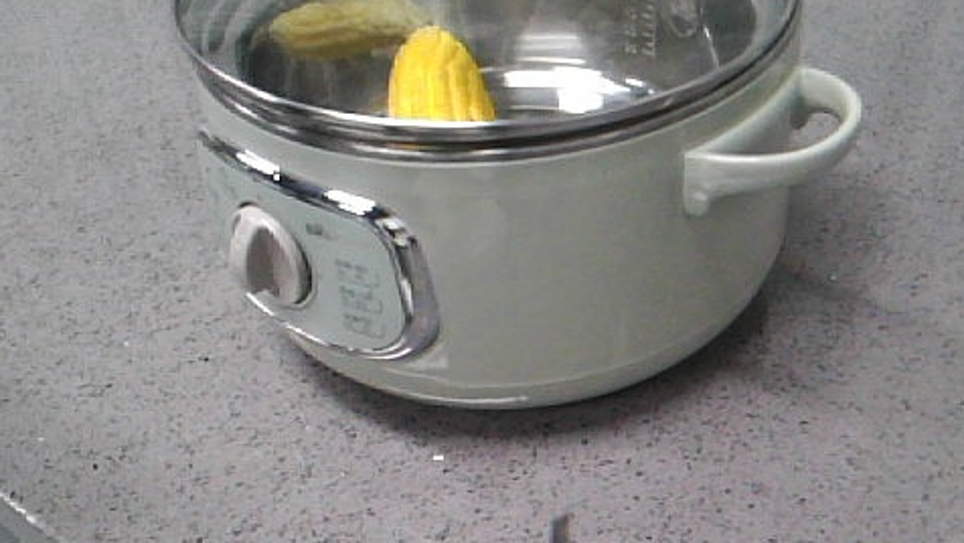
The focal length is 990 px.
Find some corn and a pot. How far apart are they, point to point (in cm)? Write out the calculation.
Corn: at (436, 82), depth: about 43.1 cm
Pot: at (543, 254), depth: about 33.7 cm
Offset in the image plane: about 9.5 cm
Depth offset = 43.1 - 33.7 = 9.4 cm
Total distance = sqrt(offset in the image plane^2 + depth offset^2) = sqrt(9.5^2 + 9.4^2) = 13.4 cm
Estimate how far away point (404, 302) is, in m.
0.345
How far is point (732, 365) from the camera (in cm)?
42.8
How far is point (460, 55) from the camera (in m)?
0.453
